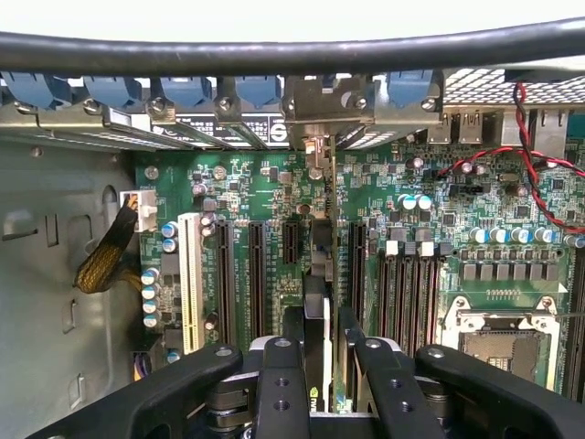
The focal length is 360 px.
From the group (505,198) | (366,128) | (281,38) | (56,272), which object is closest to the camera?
(281,38)

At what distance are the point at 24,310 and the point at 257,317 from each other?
0.403 feet

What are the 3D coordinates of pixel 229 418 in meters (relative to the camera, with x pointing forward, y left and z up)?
(0.095, 0.017, -0.052)

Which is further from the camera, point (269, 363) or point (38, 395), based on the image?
point (38, 395)

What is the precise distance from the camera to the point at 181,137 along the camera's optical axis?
15.6cm

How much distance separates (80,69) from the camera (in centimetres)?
6.9

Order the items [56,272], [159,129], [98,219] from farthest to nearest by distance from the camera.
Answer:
[98,219] → [56,272] → [159,129]

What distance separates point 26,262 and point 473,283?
0.237 m

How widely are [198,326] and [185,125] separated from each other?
0.453 feet

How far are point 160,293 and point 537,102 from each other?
23.4cm

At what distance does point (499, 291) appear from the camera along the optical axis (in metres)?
0.226

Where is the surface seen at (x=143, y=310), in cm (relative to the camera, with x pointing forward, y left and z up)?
(24.1, 10.0, -5.9)

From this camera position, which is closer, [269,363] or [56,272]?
[269,363]

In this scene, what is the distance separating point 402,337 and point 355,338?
0.411ft

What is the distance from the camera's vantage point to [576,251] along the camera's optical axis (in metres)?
0.223

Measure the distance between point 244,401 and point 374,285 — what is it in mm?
145

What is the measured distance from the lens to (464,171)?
0.206 meters

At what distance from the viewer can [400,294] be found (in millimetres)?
225

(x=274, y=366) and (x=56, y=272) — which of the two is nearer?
(x=274, y=366)

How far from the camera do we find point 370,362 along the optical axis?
0.317 ft

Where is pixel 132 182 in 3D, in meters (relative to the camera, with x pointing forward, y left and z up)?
(0.231, 0.103, 0.027)

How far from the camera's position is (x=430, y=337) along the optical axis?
0.228m

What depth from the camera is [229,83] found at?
105 millimetres
